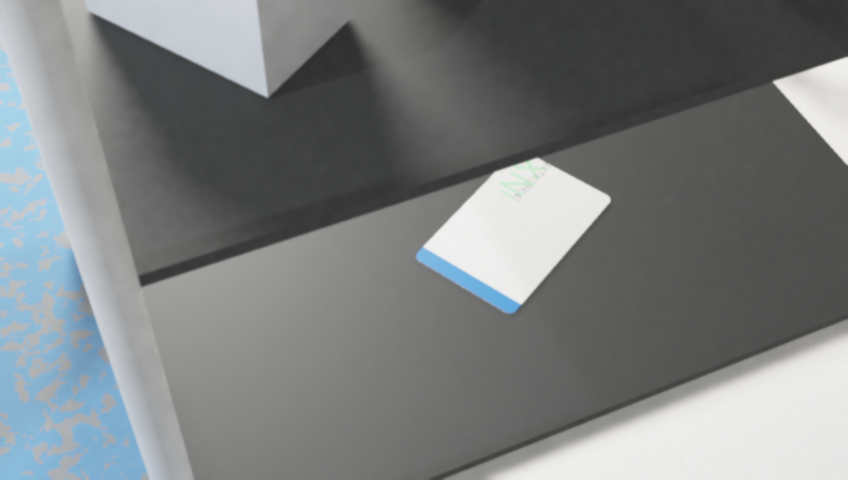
How far is the spot at pixel (467, 283) from the card at (513, 232)? About 0.037 meters.
What's the 3D distance the spot at pixel (66, 256) to the spot at pixel (839, 359)? About 0.350 meters.
How far are the spot at pixel (385, 361) and the spot at pixel (114, 176) from each other? About 0.201 meters.
Which is more close to camera, the spot at pixel (420, 103) or the card at (513, 232)? The spot at pixel (420, 103).
What's the camera depth reading for the spot at pixel (467, 283)? About 0.546 meters.
